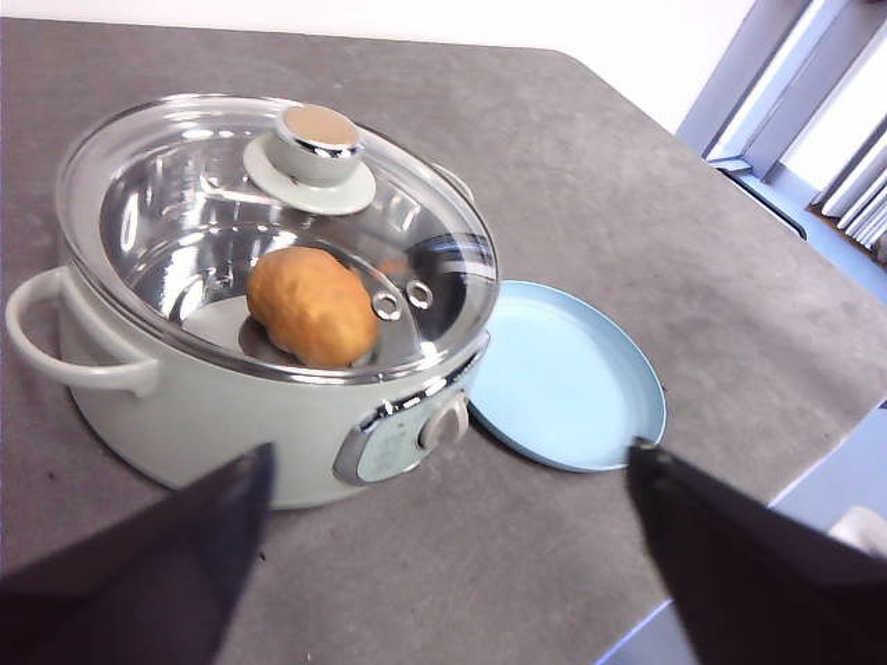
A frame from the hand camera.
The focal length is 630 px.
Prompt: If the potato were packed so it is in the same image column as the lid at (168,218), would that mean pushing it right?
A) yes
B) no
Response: B

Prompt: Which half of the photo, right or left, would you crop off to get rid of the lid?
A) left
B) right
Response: A

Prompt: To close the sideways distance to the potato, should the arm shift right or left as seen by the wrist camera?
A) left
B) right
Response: A

